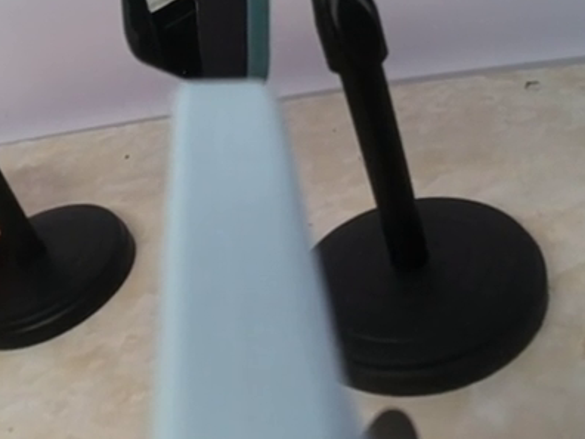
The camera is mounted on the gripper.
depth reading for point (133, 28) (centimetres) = 24.9
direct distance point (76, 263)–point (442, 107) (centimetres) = 23.7
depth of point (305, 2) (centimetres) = 51.3
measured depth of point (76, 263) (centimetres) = 40.0
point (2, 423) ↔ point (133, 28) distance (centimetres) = 20.3
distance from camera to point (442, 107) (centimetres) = 45.9
